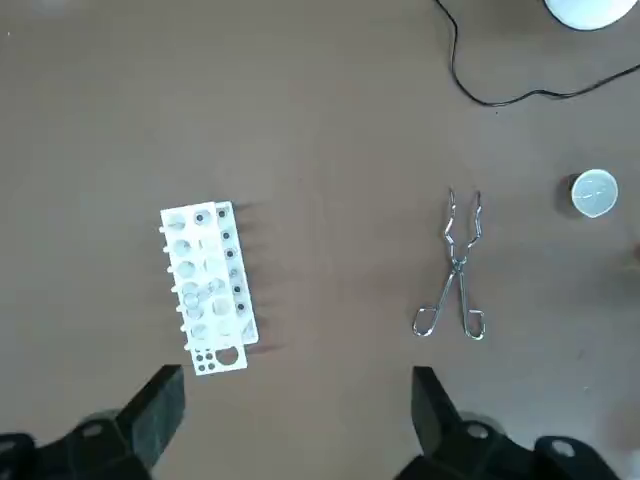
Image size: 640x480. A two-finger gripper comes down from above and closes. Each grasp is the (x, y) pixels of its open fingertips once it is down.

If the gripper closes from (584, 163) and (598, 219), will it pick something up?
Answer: Yes

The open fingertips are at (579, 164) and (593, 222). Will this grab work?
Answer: Yes

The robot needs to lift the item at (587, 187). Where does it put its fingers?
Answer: [[584, 223], [589, 163]]

